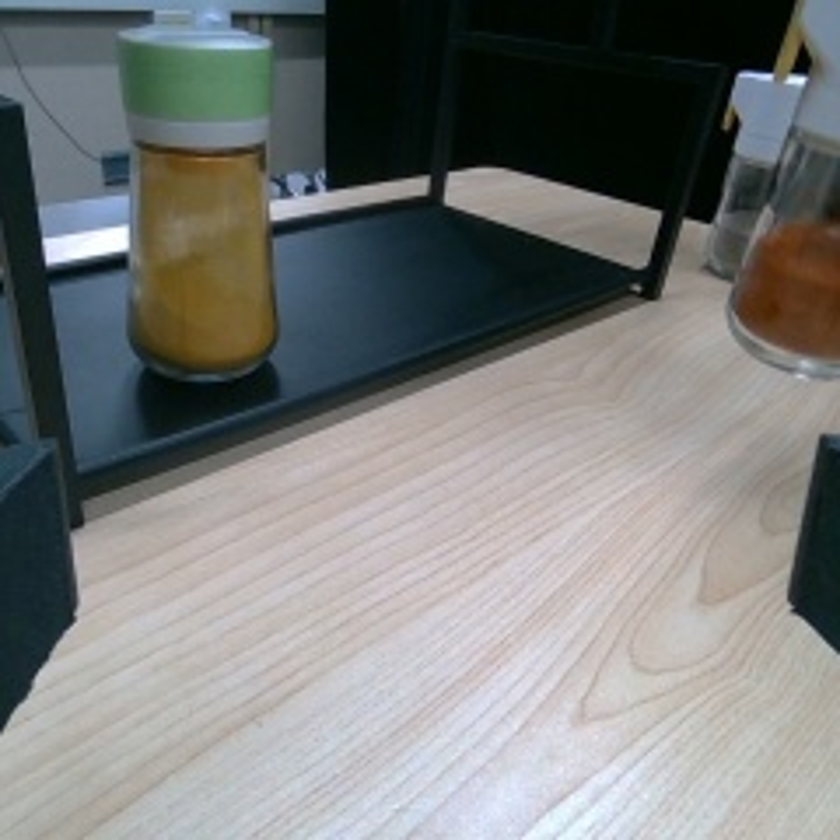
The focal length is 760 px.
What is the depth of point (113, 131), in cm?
159.3
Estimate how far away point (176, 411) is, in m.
0.353
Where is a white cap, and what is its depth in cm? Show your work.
Location: (764, 99)
Opposite edges: (762, 162), (769, 75)
Span in pixels = √((769 - 762)² + (162 - 75)²) = 87 px
Physical span ≈ 5.6 cm
Distance = focal length × physical span / span in pixels = 760 × 5.6 / 87 = 48.9 cm
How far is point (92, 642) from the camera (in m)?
0.243
